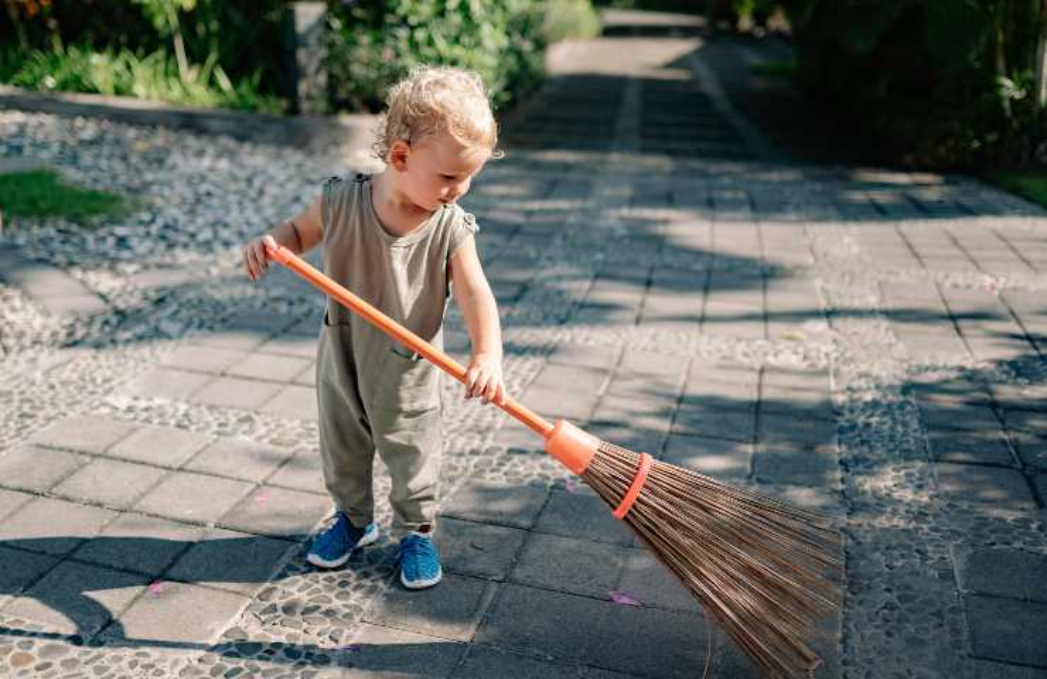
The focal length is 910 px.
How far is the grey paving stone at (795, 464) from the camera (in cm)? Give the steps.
Opposite edges: (753, 462), (837, 466)
Actual span ≈ 28.9 cm
Apparent span = sqrt((837 - 753)^2 + (466 - 462)^2) = 84 px
Depth = focal length * actual span / apparent span = 910 * 28.9 / 84 = 313.1 cm
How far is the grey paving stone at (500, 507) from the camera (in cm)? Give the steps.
Opposite edges: (446, 499), (542, 509)
Actual span ≈ 30.3 cm
Apparent span = sqrt((542 - 446)^2 + (509 - 499)^2) = 97 px
Depth = focal length * actual span / apparent span = 910 * 30.3 / 97 = 284.3 cm
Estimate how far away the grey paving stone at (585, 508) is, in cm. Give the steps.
Opposite edges: (536, 522), (634, 538)
Actual span ≈ 30.5 cm
Apparent span = sqrt((634 - 536)^2 + (538 - 522)^2) = 99 px
Depth = focal length * actual span / apparent span = 910 * 30.5 / 99 = 280.4 cm
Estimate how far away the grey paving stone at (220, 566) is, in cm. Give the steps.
Opposite edges: (163, 579), (294, 544)
Actual span ≈ 37.9 cm
Apparent span = sqrt((294 - 163)^2 + (579 - 544)^2) = 136 px
Depth = focal length * actual span / apparent span = 910 * 37.9 / 136 = 253.6 cm
